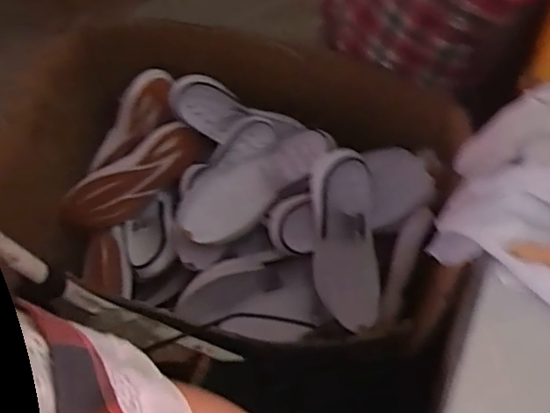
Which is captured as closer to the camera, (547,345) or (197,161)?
(547,345)

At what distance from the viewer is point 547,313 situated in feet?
1.509

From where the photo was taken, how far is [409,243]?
923 mm

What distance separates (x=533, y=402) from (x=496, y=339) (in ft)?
0.181

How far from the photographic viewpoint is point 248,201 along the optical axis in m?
0.948

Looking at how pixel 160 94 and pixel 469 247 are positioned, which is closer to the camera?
pixel 469 247

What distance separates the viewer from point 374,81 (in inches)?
37.88

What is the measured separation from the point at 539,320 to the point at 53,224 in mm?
904

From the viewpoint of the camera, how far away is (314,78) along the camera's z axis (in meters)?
0.986

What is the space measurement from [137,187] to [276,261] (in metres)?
0.318

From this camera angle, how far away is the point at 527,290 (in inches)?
18.30

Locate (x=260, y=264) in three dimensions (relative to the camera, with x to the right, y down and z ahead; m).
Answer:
(-0.025, 0.098, 0.933)

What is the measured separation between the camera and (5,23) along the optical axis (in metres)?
1.675

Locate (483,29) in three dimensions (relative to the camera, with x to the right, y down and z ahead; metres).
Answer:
(0.258, -0.219, 0.680)

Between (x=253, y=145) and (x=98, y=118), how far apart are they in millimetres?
325

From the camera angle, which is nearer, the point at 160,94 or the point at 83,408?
the point at 83,408

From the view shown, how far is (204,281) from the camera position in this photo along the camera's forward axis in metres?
0.937

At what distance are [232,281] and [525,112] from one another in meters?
0.580

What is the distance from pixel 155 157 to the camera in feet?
3.390

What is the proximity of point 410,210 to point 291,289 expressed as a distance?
24.8 cm

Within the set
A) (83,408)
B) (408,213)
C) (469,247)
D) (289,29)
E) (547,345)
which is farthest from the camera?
(289,29)

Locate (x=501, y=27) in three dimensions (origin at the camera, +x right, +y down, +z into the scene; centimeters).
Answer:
(27.6, -21.8, 67.0)

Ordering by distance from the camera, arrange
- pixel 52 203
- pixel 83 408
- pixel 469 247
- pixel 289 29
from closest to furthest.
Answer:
1. pixel 83 408
2. pixel 469 247
3. pixel 52 203
4. pixel 289 29
